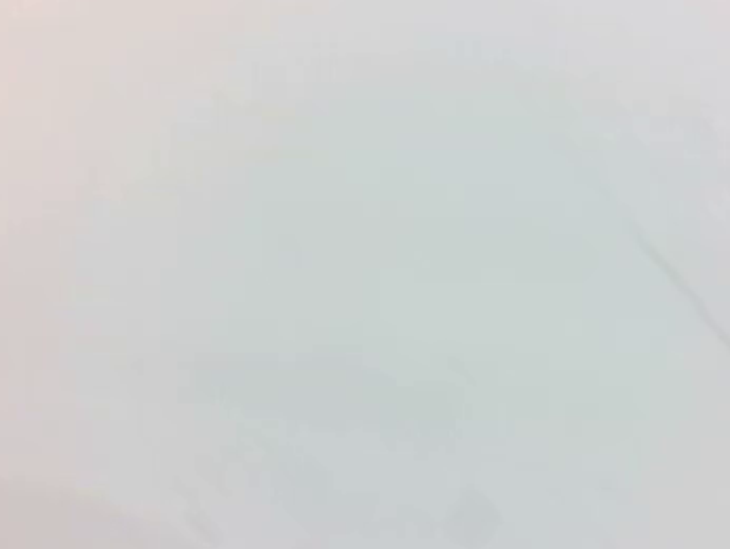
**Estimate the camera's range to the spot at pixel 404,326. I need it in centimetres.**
59.1 cm

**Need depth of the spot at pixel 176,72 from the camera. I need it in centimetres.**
59.0 cm

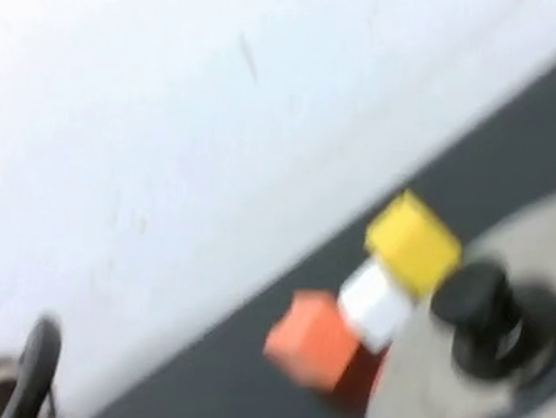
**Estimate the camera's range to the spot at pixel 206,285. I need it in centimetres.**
76.6 cm

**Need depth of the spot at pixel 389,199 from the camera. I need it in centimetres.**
69.5 cm

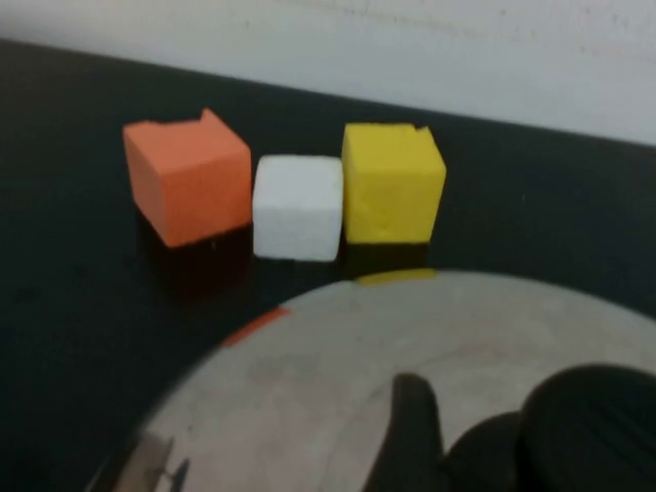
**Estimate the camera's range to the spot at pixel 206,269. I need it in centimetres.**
22.8 cm

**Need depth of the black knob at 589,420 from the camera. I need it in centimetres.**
9.6 cm

